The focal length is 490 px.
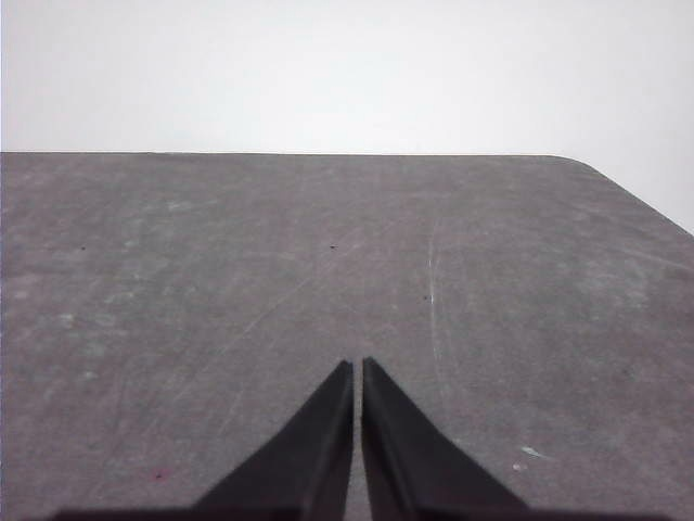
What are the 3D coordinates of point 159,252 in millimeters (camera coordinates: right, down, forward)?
(-178, -6, 446)

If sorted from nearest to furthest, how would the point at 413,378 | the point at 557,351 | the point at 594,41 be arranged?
the point at 413,378 < the point at 557,351 < the point at 594,41

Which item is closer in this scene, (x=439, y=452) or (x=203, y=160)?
(x=439, y=452)

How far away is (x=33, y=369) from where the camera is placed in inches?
12.14

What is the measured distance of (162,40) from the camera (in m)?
0.633

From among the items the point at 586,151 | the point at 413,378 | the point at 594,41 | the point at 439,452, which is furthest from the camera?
the point at 586,151

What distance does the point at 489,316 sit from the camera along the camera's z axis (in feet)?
1.230

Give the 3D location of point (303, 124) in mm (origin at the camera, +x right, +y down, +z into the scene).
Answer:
(-75, -191, 694)

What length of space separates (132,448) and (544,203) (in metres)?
0.495

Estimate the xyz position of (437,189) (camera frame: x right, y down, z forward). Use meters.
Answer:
(0.102, -0.087, 0.613)

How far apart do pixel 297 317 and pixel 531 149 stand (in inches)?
20.30

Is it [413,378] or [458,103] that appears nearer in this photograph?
[413,378]

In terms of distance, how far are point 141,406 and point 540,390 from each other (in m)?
0.241

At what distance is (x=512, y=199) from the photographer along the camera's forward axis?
590 mm

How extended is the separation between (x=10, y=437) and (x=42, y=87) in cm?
55.8

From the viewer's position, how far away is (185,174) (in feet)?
2.057

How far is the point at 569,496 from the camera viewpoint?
244mm

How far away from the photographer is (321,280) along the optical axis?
0.414m

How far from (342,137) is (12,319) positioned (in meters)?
0.473

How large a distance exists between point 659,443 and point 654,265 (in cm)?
23.1

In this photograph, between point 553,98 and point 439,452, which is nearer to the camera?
point 439,452

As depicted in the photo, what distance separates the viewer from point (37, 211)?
514 mm

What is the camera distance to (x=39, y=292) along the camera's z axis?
15.05 inches
